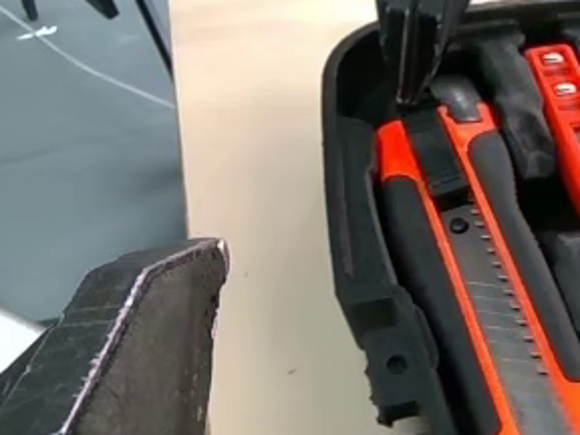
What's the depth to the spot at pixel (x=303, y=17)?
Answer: 30.6 centimetres
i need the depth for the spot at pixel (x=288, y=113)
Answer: 27.6 centimetres
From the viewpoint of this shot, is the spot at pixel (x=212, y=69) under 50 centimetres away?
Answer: yes
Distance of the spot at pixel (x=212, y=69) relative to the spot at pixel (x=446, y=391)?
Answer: 15.5 centimetres
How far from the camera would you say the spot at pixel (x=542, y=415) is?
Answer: 17.4 centimetres
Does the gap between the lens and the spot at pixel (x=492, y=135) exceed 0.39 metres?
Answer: no
